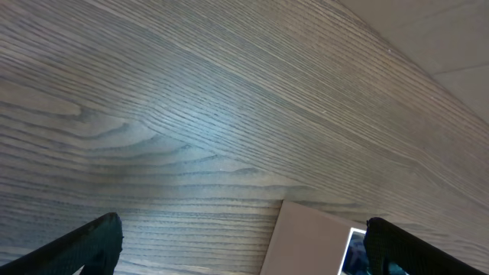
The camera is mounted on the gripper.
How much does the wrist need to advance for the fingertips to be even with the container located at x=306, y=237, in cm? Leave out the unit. 10.8
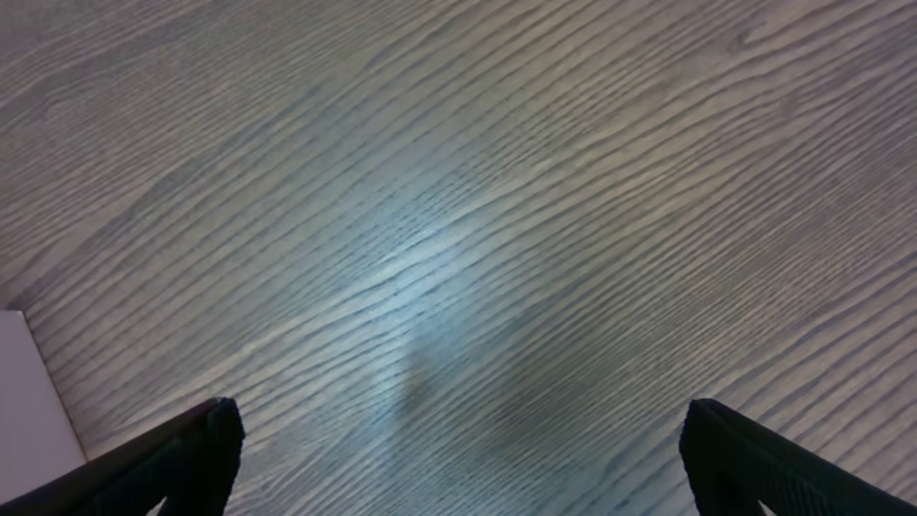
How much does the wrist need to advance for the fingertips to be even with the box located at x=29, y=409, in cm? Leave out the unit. 11.6
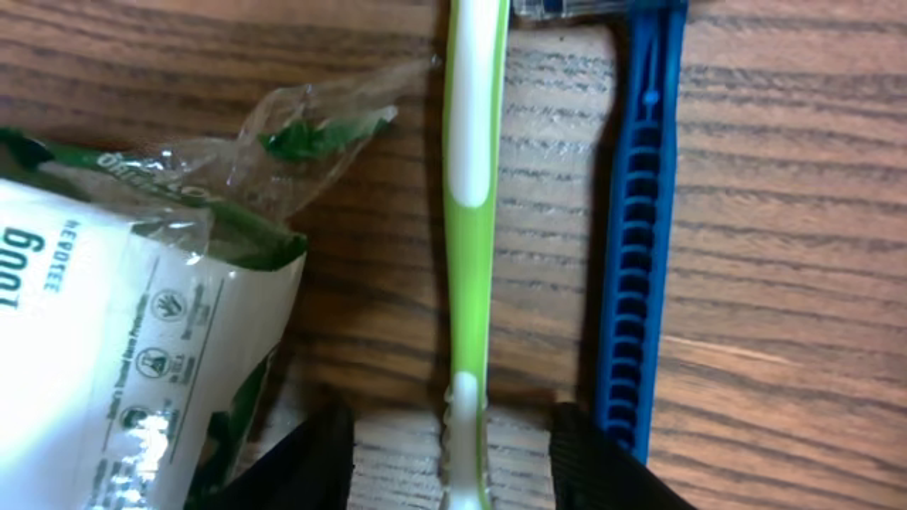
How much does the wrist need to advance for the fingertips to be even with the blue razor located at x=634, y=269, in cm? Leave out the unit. 0.5
